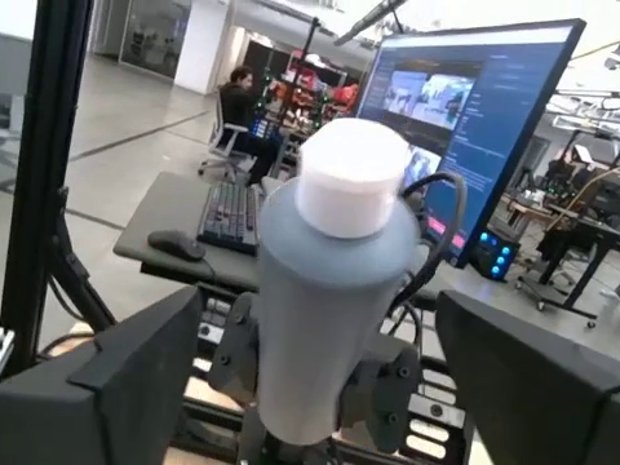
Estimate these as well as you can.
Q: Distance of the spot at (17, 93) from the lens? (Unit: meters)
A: about 2.515 m
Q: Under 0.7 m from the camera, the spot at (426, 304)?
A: no
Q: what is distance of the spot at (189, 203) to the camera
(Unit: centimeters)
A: about 111.4 cm
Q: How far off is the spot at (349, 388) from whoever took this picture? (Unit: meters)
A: about 0.187 m
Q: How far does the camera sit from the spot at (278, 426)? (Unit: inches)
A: about 7.5 in
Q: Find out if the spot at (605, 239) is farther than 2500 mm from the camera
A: yes
